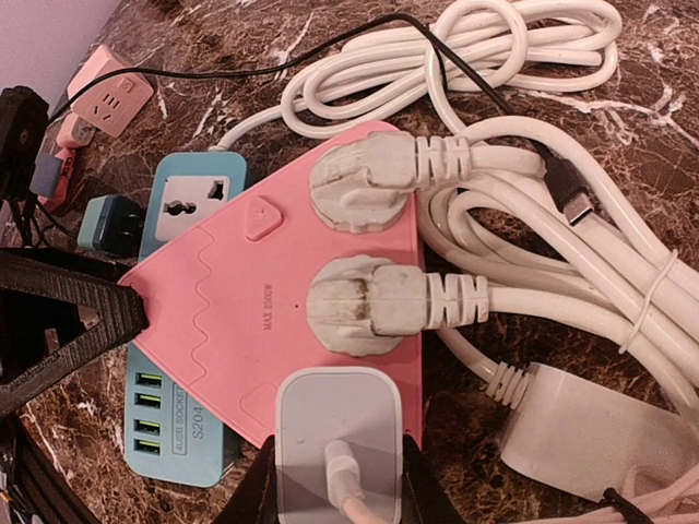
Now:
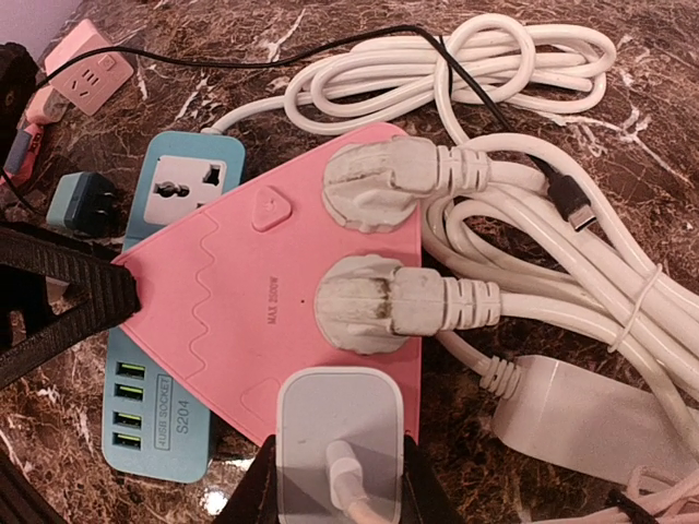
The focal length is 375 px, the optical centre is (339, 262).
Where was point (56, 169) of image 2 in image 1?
[87, 192]
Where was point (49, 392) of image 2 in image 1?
[88, 405]
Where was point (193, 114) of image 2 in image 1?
[210, 130]
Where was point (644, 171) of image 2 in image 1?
[681, 158]
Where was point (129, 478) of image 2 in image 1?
[159, 488]
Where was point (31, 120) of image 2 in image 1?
[62, 145]
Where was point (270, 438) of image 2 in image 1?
on the gripper
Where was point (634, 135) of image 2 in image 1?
[667, 117]
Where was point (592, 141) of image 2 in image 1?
[621, 127]
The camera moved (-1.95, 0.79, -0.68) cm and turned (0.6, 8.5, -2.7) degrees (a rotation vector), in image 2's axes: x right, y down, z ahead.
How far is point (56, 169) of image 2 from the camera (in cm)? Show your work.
Same point in image 1: (87, 192)
Lens distortion: too large to triangulate
Depth ≈ 26.5 cm
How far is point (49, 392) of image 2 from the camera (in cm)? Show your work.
Same point in image 1: (88, 405)
Lens distortion: too large to triangulate
Depth ≈ 19.8 cm
